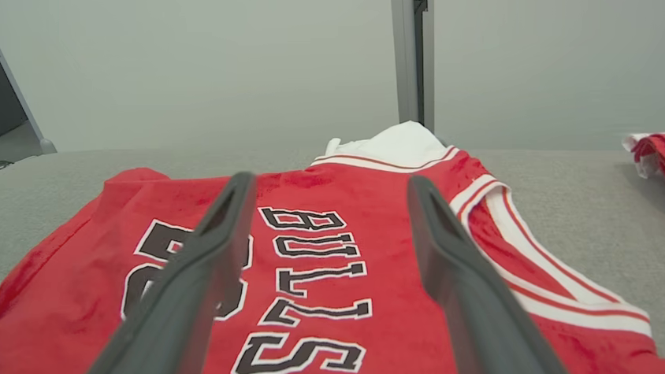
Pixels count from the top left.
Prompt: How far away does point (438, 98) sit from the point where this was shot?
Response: Approximately 0.663 m.

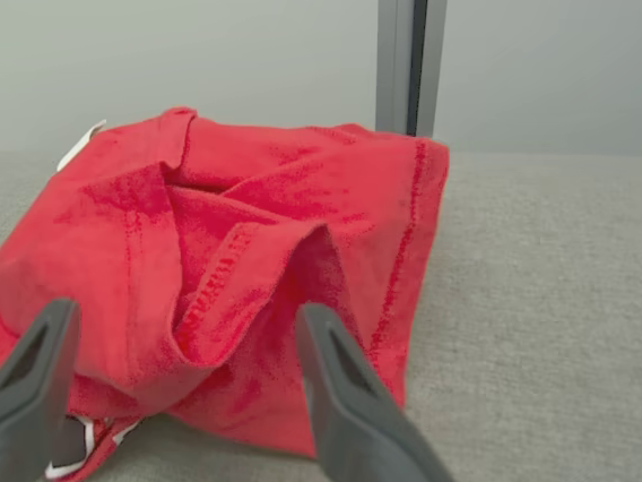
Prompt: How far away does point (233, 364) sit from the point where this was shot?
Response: Approximately 0.168 m.

